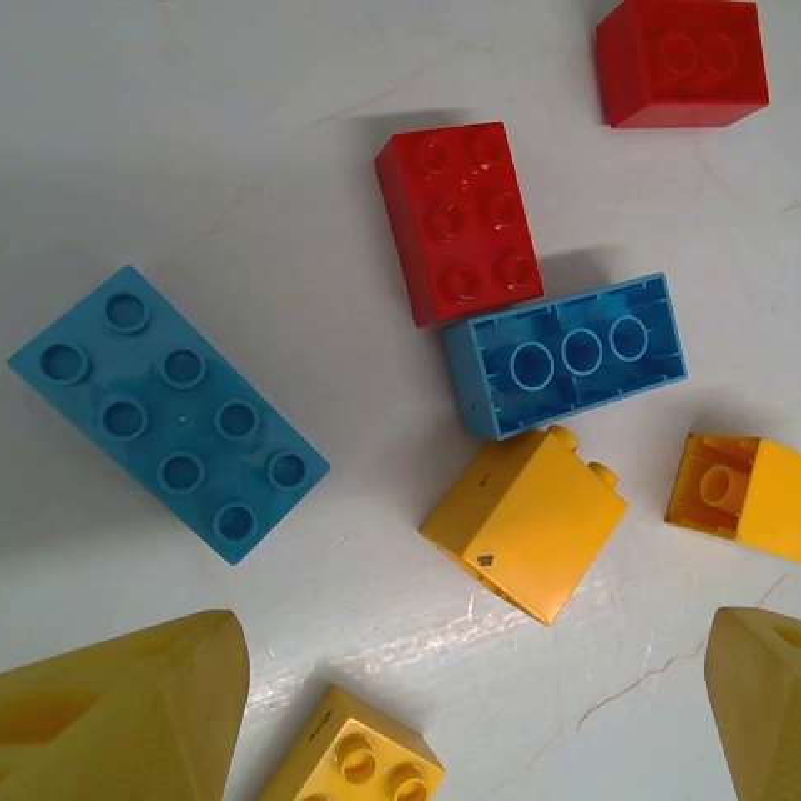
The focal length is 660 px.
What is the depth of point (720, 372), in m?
0.225
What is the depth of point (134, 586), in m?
0.156
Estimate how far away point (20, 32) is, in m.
0.148
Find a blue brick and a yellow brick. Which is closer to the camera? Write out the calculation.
Blue brick: pixel (120, 366), depth ≈ 13.8 cm
Yellow brick: pixel (528, 516), depth ≈ 16.1 cm
Comparison: 13.8 < 16.1
Answer: blue brick
